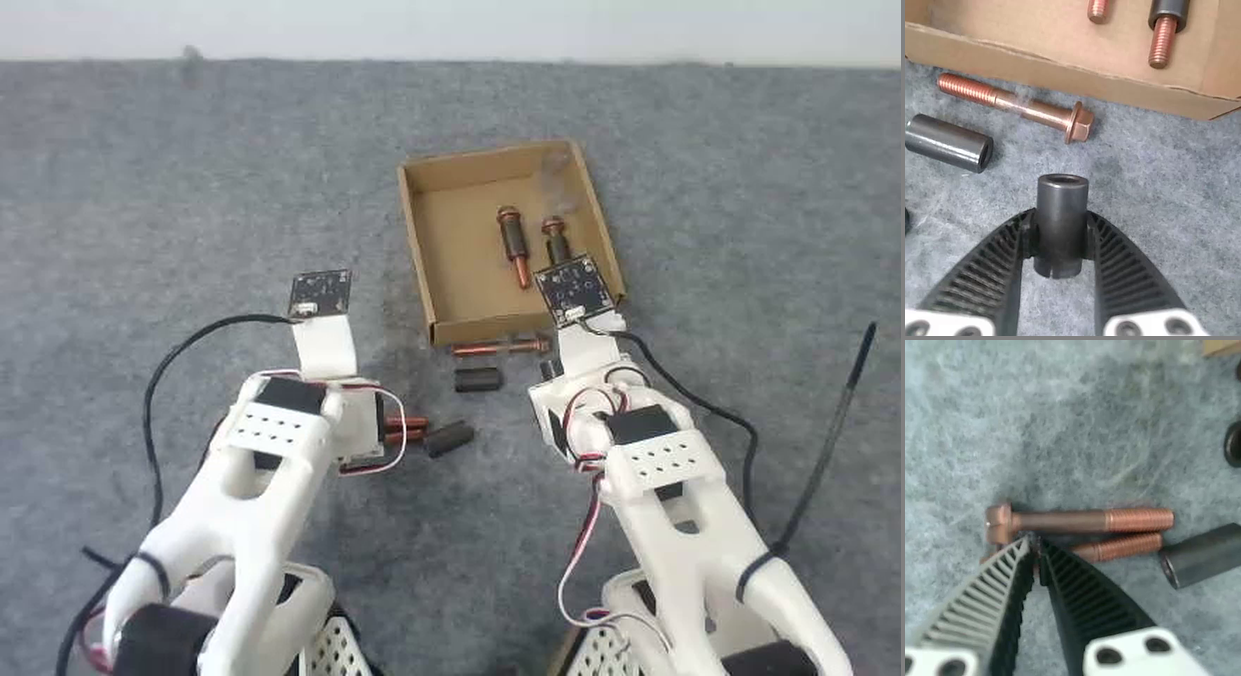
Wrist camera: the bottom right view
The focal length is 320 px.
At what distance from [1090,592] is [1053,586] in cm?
1.3

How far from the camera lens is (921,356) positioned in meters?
0.115

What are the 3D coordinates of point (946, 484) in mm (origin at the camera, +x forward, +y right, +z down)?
(124, -50, -9)

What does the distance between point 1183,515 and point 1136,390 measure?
0.056 metres

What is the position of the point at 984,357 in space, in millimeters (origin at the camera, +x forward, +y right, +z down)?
(116, -32, -55)

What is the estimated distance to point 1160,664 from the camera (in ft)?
0.227

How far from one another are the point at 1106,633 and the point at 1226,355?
0.363 ft

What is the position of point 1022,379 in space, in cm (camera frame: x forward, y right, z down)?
(11.9, -1.9, -4.8)

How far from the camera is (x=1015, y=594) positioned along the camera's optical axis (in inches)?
3.82

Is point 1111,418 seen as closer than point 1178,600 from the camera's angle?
Yes

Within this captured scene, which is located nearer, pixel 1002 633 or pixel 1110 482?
pixel 1002 633

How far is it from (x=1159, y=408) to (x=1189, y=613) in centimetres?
9.3

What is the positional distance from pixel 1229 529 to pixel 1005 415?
0.100 m

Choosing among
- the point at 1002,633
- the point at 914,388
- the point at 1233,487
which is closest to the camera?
the point at 1002,633

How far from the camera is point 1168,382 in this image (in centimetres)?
12.4

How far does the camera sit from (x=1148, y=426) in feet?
0.415

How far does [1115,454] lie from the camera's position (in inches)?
5.03

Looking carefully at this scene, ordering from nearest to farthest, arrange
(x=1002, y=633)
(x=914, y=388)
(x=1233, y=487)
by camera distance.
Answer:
(x=1002, y=633) → (x=914, y=388) → (x=1233, y=487)

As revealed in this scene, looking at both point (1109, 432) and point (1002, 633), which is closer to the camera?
point (1002, 633)

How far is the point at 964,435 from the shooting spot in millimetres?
121

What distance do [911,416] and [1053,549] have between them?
0.073m

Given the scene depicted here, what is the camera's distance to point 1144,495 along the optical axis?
133mm

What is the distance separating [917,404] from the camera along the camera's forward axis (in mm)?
118
